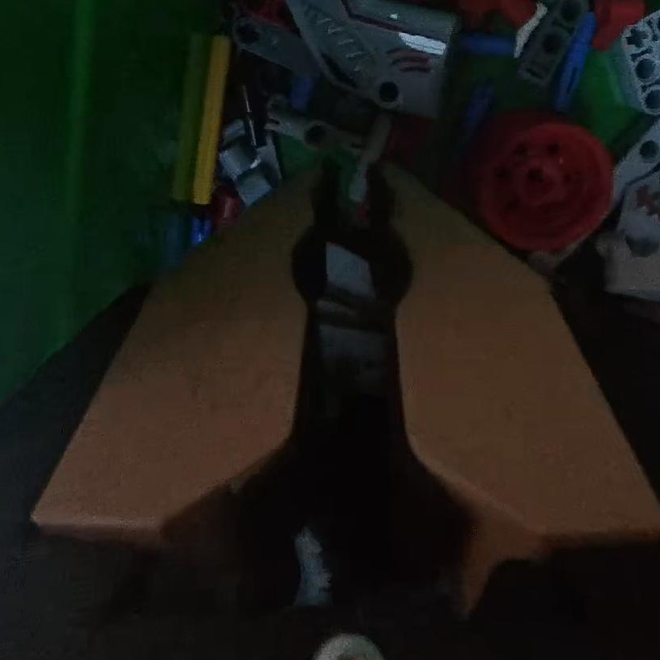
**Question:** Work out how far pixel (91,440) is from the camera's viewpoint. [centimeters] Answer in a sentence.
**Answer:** In this image, the depth of pixel (91,440) is roughly 7.7 centimeters.

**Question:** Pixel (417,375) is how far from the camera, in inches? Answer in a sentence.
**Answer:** From the viewpoint of this photo, pixel (417,375) is 3.2 inches away.

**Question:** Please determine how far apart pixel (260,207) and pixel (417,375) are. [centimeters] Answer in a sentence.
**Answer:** The actual distance between pixel (260,207) and pixel (417,375) is close to 4.7 centimeters.

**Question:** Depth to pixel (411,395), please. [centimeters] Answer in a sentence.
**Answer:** Along the camera's viewing axis, pixel (411,395) is 8.0 centimeters out.

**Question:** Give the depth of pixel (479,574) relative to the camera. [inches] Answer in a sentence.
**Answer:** The camera is separated from pixel (479,574) by 3.0 inches.

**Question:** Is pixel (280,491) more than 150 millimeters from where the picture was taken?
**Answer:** no

